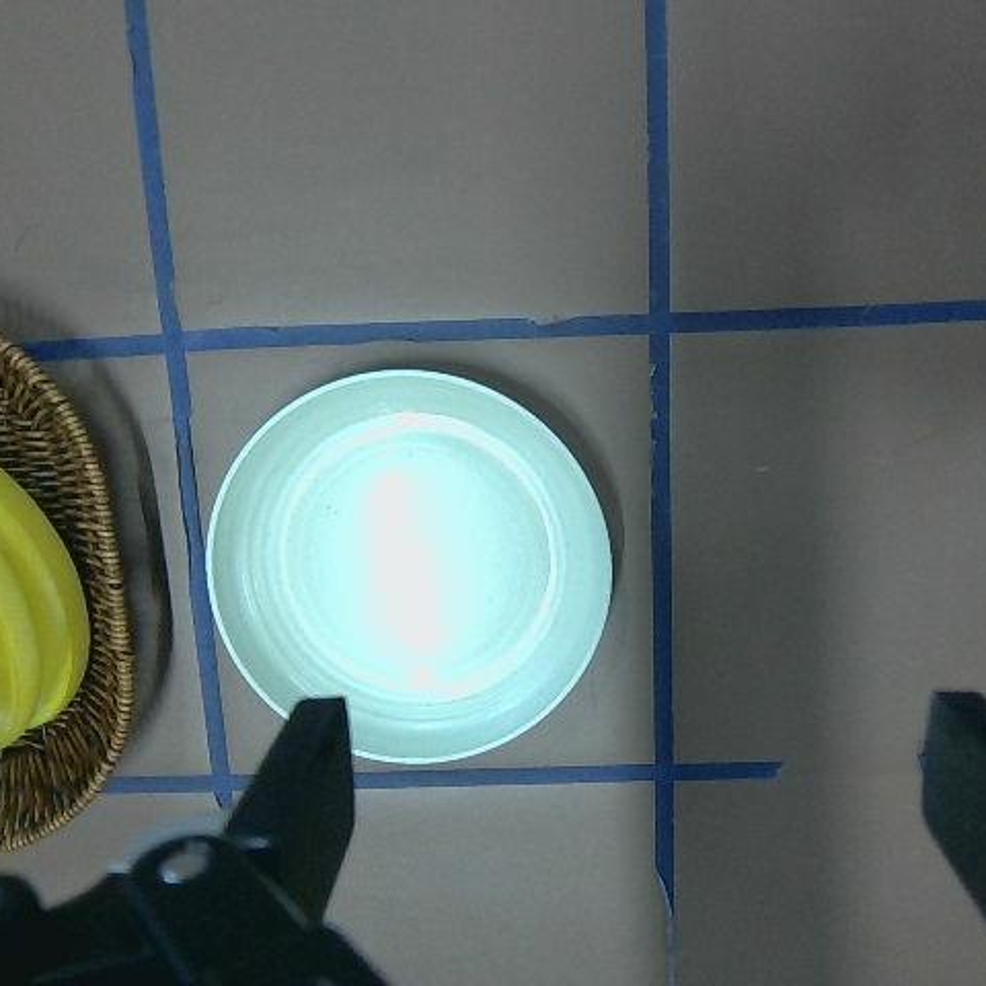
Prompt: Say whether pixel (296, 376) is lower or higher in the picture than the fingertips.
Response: Pixel (296, 376) is higher in the picture.

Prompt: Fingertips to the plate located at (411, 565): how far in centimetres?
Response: The plate is 33.7 centimetres away.

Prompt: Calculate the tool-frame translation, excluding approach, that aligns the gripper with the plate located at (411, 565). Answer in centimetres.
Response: Move the gripper 9.7 centimetres left and 6.7 centimetres down.

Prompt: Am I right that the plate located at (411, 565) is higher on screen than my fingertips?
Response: Yes.

